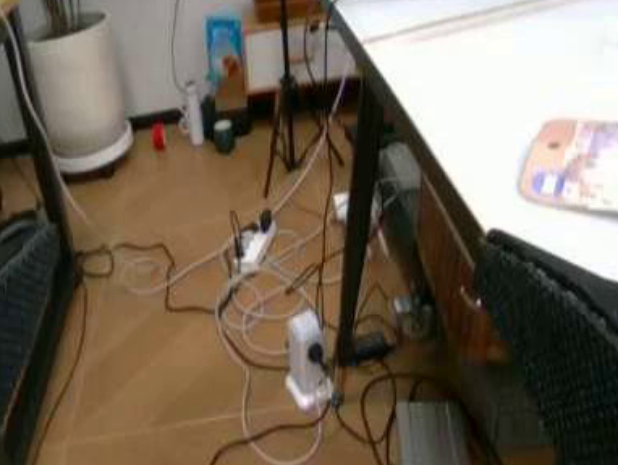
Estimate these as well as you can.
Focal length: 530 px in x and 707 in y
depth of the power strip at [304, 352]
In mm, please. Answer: 1255 mm
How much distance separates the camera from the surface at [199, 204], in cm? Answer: 204.1 cm
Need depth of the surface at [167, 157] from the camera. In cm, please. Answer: 237.0 cm
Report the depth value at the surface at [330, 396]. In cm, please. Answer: 131.1 cm
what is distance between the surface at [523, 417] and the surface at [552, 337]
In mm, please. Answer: 1173 mm
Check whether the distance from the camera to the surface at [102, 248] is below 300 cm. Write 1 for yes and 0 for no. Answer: 1
